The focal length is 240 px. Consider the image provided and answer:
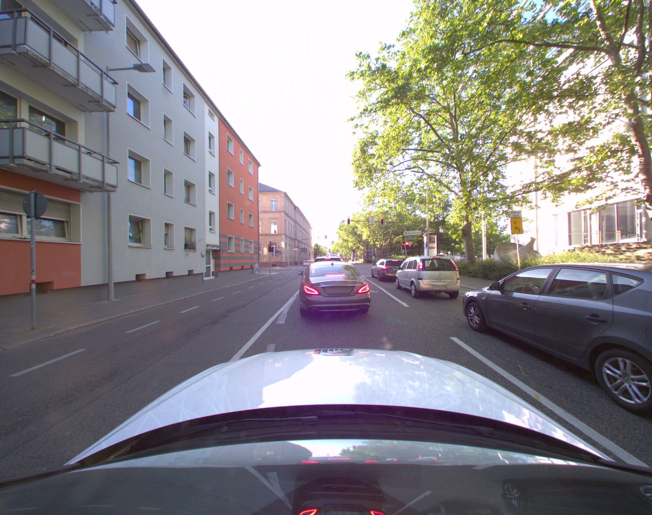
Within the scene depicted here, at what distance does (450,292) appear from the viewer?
939cm

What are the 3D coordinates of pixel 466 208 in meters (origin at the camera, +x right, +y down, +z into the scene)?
(9.11, -3.12, 16.27)

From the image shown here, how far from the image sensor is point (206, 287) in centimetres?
1359

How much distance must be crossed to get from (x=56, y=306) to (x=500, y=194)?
81.2 feet

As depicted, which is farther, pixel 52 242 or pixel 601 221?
pixel 601 221

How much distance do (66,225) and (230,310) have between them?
20.7 feet

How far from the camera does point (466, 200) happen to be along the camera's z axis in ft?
48.1

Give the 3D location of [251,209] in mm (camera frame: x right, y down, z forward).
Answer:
(-8248, -4740, 25362)

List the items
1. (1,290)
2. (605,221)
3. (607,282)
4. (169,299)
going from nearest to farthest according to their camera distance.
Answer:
(607,282), (1,290), (169,299), (605,221)

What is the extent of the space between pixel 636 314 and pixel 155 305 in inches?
437

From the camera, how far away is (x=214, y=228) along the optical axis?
17.7m

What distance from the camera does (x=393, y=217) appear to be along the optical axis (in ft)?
157

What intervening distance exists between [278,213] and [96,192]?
121 feet

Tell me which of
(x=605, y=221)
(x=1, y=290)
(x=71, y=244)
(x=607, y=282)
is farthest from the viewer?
(x=605, y=221)

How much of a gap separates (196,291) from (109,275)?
355 centimetres

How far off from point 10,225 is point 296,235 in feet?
166

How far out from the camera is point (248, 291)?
12.1 m

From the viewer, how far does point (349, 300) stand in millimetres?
5703

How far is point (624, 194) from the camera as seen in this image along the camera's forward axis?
27.8ft

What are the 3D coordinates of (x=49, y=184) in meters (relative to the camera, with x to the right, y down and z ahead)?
(-8.50, -2.12, 7.37)

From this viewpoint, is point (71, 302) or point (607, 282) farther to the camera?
point (71, 302)

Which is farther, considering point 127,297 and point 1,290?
point 127,297

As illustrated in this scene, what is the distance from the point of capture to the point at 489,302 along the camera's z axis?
4.59m
